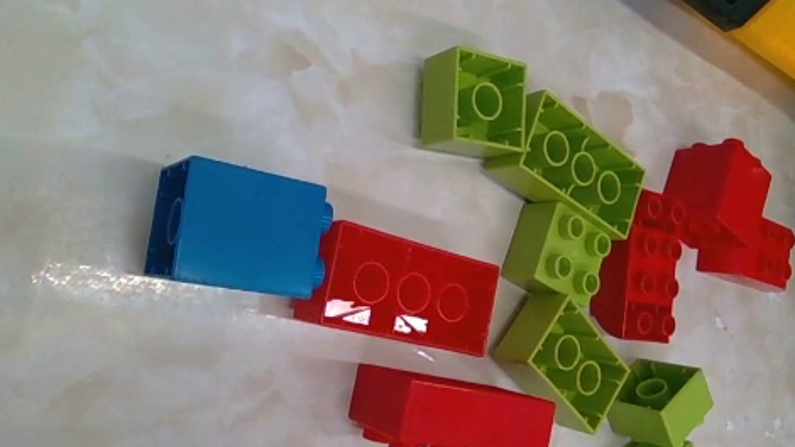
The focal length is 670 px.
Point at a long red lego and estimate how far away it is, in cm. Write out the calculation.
Location: (398, 288)
Opposite edges: (387, 336), (406, 240)
Apparent span = √((406 - 387)² + (336 - 240)²) = 98 px
Physical span ≈ 3.1 cm
Distance from the camera = focal length × physical span / apparent span = 670 × 3.1 / 98 = 21.2 cm
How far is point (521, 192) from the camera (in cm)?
25.8
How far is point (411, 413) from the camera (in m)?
0.20
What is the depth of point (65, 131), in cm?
17.8
